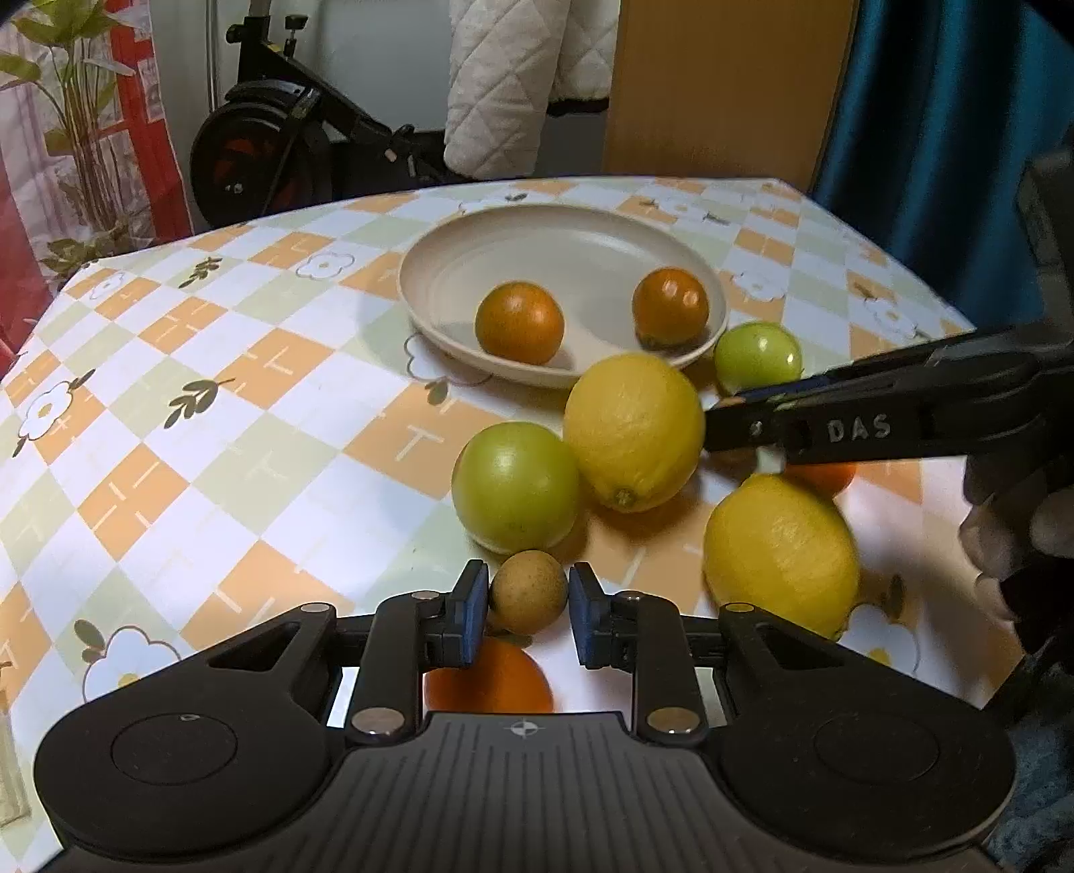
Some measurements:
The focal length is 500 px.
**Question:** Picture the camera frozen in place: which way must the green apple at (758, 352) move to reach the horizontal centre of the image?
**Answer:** left

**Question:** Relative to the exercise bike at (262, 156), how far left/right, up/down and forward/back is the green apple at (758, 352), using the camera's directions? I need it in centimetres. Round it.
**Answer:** 75 cm right, 68 cm down, 71 cm back

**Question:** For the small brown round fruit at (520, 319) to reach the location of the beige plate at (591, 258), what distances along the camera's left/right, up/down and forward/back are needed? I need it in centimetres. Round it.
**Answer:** 5 cm right, 7 cm up, 10 cm forward

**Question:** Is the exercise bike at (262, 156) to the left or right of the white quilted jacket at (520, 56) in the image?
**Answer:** left

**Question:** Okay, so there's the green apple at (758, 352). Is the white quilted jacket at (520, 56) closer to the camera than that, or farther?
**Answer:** farther

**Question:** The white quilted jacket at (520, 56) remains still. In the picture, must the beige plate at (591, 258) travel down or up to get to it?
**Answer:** up

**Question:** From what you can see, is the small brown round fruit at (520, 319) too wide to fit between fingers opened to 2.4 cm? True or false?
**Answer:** true

